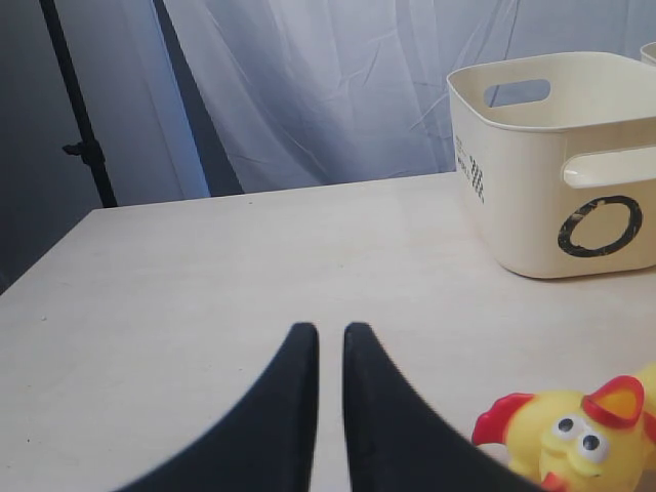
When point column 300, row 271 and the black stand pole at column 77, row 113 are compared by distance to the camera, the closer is point column 300, row 271.
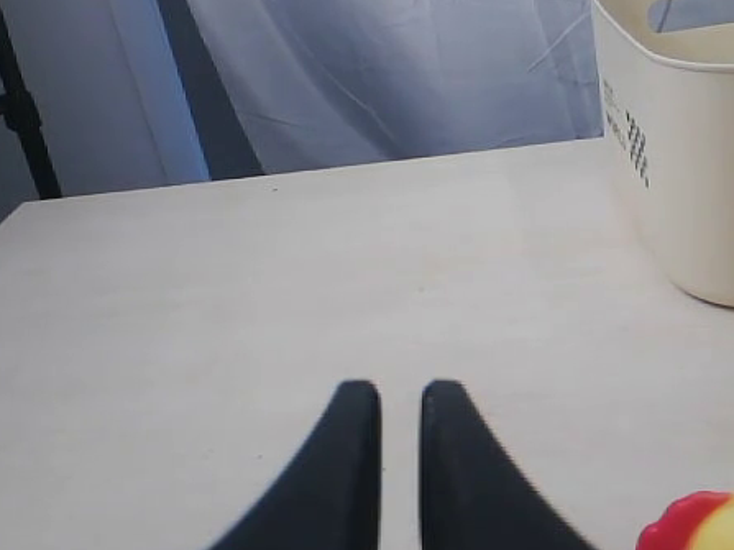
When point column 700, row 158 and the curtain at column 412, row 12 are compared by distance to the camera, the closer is point column 700, row 158.
